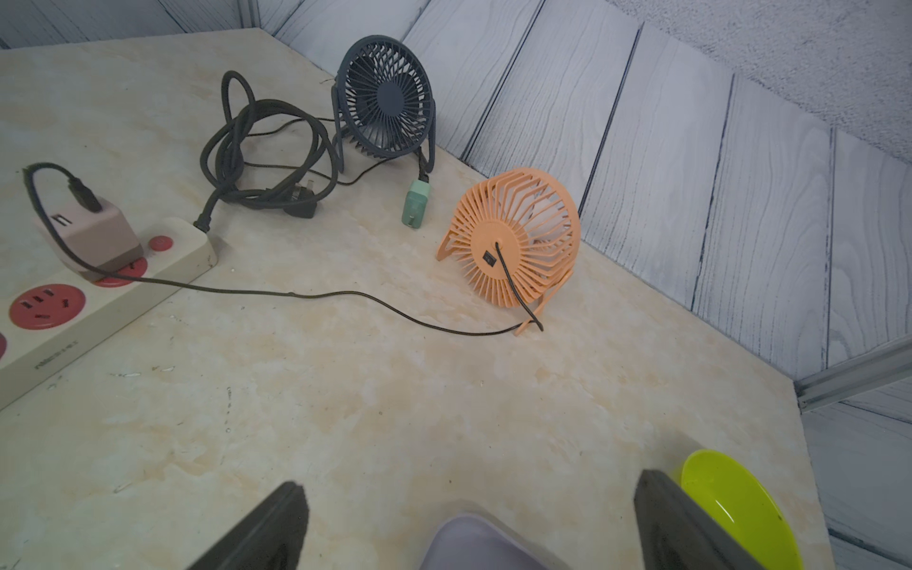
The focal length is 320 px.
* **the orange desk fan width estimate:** 14 cm
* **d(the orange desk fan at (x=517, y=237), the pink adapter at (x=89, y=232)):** 33 cm
